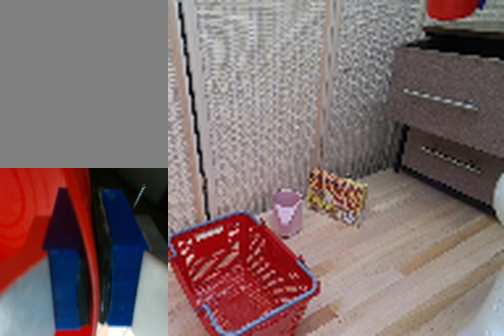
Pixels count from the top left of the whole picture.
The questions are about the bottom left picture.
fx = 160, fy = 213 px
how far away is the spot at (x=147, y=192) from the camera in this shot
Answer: 306 mm
